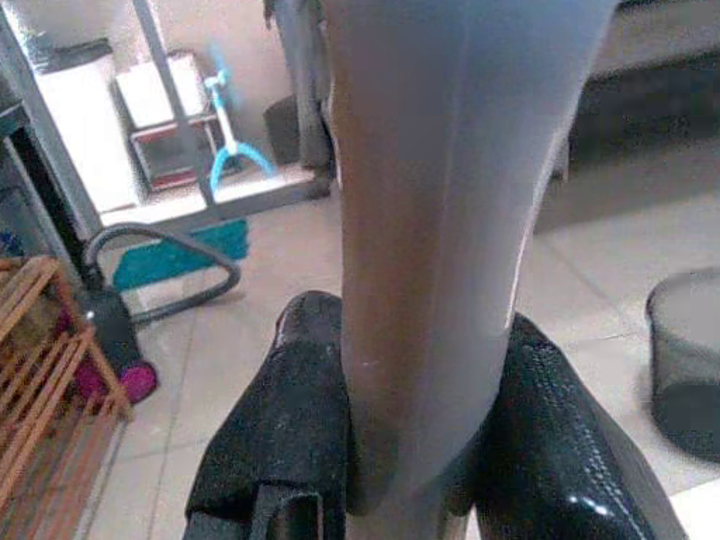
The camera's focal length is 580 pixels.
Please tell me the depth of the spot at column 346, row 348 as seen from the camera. 0.06 m
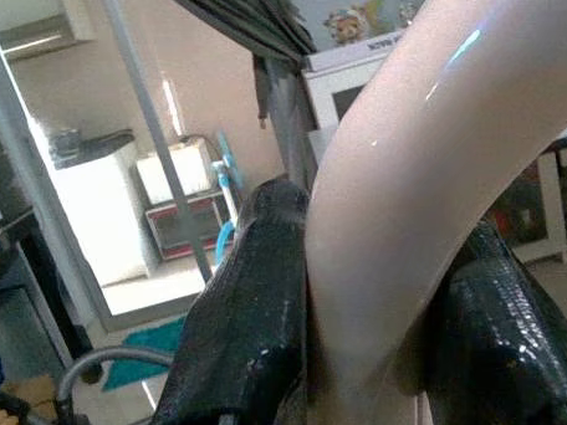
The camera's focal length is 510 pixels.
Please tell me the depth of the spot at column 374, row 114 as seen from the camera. 0.06 m
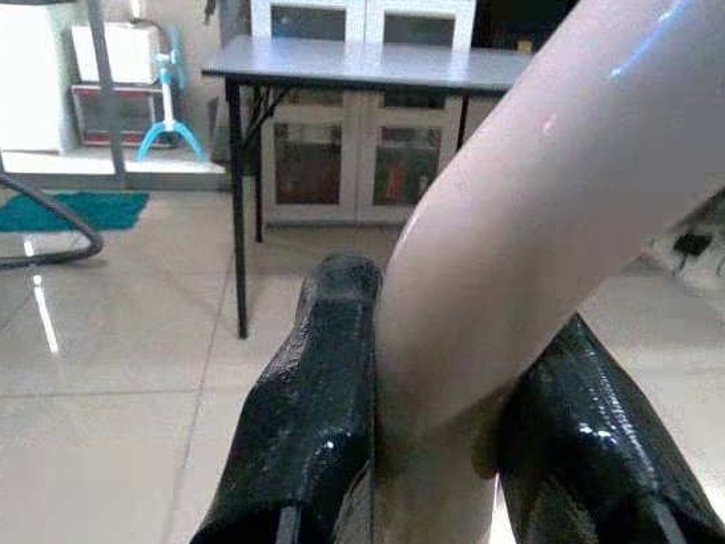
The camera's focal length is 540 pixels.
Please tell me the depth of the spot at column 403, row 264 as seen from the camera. 0.06 m
